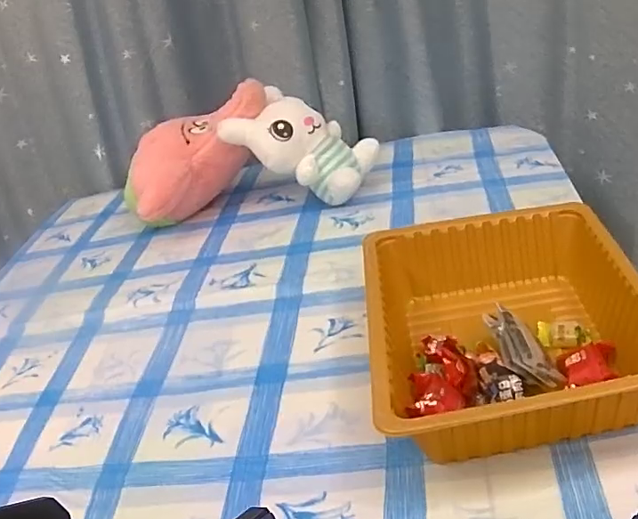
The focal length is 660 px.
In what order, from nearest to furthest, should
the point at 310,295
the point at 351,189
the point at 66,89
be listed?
the point at 310,295, the point at 351,189, the point at 66,89

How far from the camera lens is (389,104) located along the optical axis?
1.031m

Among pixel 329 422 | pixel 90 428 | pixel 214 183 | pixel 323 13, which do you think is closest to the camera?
pixel 329 422

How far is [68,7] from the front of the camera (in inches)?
39.19

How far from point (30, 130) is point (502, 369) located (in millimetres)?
976

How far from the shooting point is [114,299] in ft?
2.466

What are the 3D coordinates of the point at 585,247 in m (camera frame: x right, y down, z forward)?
(0.235, -0.015, 0.564)

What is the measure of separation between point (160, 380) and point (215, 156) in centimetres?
35.3

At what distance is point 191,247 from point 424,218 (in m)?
0.288

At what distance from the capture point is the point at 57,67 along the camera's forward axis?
1048 millimetres

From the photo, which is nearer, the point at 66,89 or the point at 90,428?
the point at 90,428

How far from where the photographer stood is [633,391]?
369 mm

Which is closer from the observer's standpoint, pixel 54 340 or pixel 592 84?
pixel 54 340

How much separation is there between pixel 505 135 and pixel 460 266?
0.427 metres

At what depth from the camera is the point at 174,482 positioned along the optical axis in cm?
47.9

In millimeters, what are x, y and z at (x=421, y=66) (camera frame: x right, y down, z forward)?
(143, -292, 969)

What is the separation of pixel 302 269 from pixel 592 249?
1.003 feet

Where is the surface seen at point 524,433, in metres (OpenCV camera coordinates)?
(0.133, 0.112, 0.410)

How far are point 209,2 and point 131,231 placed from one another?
41.4 centimetres

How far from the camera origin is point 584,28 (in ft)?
3.117

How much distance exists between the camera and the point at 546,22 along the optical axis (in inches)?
38.05

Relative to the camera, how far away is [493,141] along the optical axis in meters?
0.939

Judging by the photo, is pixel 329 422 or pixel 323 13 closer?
pixel 329 422
